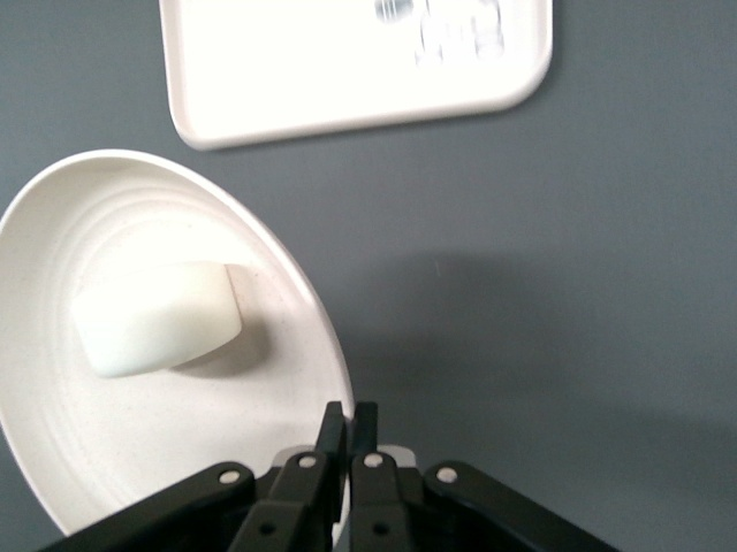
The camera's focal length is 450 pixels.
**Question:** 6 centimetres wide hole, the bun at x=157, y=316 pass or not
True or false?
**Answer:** True

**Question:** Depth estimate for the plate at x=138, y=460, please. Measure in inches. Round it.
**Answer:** 9 inches

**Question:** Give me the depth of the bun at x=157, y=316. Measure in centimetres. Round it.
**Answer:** 16 centimetres

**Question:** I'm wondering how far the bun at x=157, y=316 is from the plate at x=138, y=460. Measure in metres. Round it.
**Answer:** 0.10 metres

